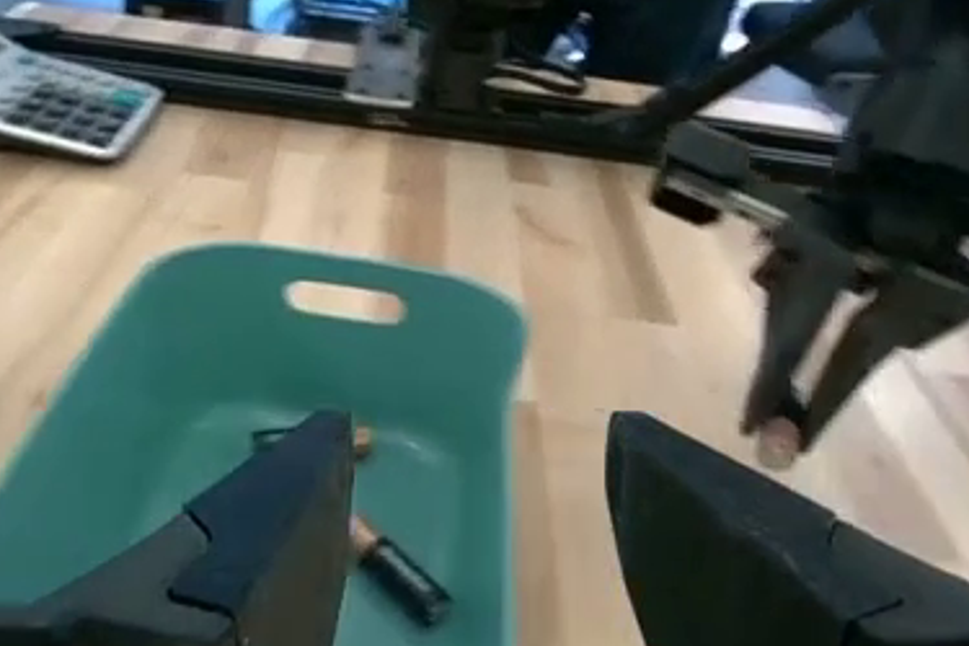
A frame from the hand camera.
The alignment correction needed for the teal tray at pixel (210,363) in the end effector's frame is 9 cm to the left and 8 cm down.
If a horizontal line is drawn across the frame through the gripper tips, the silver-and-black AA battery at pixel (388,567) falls below it.
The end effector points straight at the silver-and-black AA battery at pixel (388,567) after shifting 2 cm to the left and 13 cm down.
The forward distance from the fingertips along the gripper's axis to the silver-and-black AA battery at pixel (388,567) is 15 cm.
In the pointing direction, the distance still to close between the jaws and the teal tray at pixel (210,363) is 22 cm.
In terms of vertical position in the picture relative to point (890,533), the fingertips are further up.
